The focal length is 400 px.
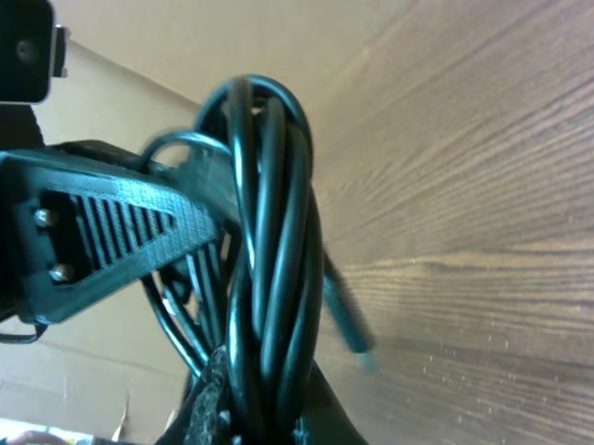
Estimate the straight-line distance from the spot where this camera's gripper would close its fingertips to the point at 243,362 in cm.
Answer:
2.5

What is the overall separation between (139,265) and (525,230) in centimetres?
25.5

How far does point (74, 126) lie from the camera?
889 mm

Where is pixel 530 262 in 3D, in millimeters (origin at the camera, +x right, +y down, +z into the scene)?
(153, 26, 270)

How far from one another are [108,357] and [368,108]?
711 millimetres

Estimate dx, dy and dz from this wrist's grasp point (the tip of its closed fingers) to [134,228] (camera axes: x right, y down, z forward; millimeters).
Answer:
(-51, -32, 40)

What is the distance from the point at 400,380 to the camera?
0.335m

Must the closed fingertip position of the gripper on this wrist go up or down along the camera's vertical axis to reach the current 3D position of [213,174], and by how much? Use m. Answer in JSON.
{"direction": "up", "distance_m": 0.050}

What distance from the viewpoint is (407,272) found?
0.372m

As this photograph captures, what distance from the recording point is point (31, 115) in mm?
185

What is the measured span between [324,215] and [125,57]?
0.606m

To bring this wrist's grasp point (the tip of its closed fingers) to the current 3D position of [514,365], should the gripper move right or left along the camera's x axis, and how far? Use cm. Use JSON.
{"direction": "right", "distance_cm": 14.0}

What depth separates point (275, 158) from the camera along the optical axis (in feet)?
0.265

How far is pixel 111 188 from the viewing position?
13.3 cm

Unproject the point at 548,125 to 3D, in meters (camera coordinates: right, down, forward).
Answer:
(0.179, -0.069, 0.293)

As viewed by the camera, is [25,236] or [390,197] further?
[390,197]

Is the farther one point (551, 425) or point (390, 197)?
point (390, 197)

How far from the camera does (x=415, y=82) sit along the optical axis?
18.55 inches

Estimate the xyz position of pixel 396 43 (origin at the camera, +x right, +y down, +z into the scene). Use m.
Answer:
(0.134, -0.242, 0.548)

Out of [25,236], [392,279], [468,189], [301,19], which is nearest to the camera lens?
[25,236]

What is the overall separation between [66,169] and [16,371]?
0.828m

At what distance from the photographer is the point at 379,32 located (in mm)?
607

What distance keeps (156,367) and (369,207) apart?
25.33 inches

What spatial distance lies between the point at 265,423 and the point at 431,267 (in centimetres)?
30.3

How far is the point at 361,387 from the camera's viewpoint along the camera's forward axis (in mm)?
374

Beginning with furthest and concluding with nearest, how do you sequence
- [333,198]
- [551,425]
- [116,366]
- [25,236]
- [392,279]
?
[116,366] → [333,198] → [392,279] → [551,425] → [25,236]
